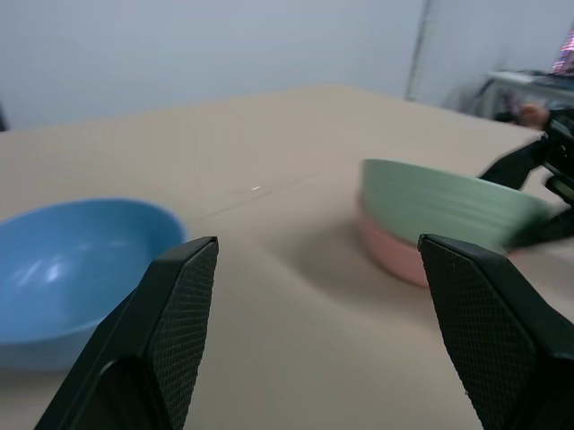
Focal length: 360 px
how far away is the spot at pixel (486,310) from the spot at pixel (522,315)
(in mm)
8mm
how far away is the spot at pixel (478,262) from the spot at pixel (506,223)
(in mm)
191mm
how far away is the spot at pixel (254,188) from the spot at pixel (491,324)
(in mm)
385mm
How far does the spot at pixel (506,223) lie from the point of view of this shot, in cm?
Approximately 23.2cm.
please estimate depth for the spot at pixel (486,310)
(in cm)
6.8cm.
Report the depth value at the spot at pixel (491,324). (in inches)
2.6in.
